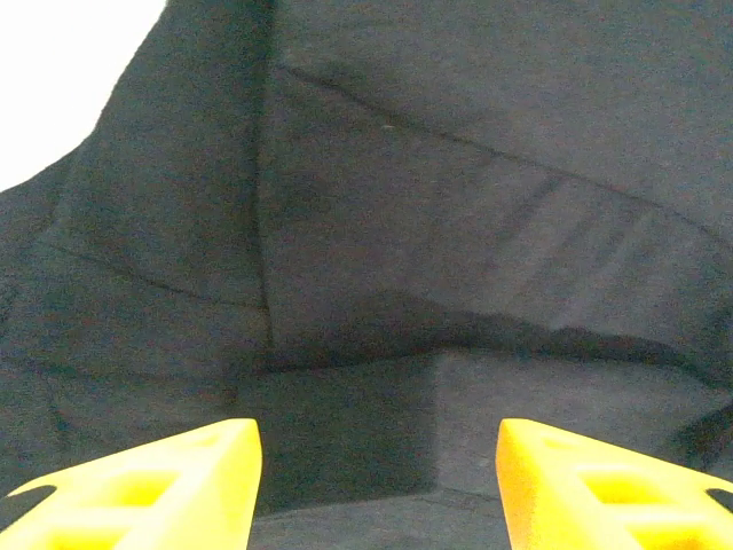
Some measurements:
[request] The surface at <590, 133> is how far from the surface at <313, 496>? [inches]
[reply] approximately 6.2 in
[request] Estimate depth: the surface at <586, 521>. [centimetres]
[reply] approximately 5.7 cm
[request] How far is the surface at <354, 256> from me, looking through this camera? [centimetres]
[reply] approximately 14.6 cm
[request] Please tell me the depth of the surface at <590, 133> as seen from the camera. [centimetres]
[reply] approximately 16.6 cm
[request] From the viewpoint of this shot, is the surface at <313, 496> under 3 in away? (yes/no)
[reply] no
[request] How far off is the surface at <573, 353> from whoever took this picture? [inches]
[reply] approximately 6.7 in
